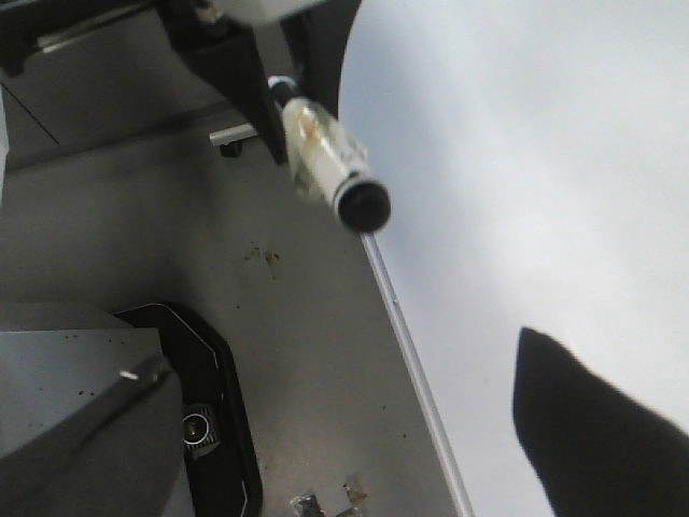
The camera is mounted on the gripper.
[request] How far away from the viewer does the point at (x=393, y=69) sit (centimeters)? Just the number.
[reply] 45.7
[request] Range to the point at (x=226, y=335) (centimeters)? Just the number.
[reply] 112.7
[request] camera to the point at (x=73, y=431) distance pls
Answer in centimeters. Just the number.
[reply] 8.1
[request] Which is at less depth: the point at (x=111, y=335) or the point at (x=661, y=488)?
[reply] point at (x=661, y=488)
